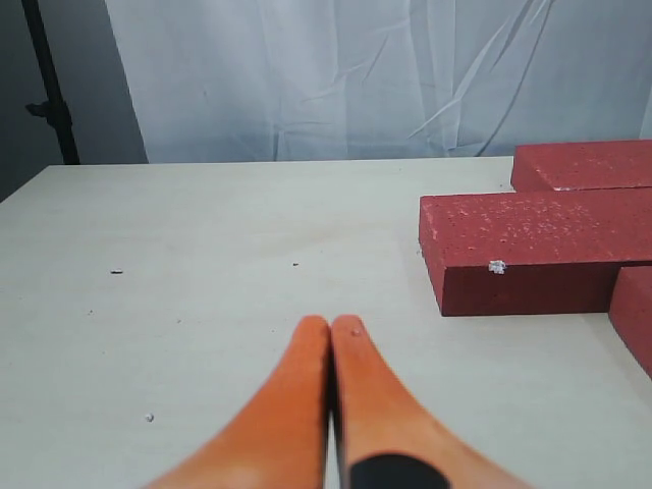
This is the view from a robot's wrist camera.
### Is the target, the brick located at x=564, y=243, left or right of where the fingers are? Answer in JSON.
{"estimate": "right"}

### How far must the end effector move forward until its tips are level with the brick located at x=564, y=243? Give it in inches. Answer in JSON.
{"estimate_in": 10.6}

